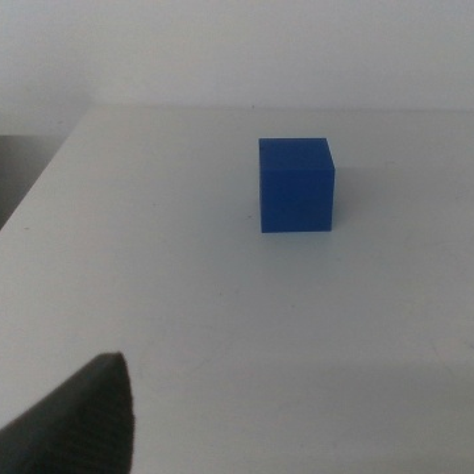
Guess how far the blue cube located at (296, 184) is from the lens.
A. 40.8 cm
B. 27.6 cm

A. 40.8 cm

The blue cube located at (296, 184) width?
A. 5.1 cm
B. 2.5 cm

A. 5.1 cm

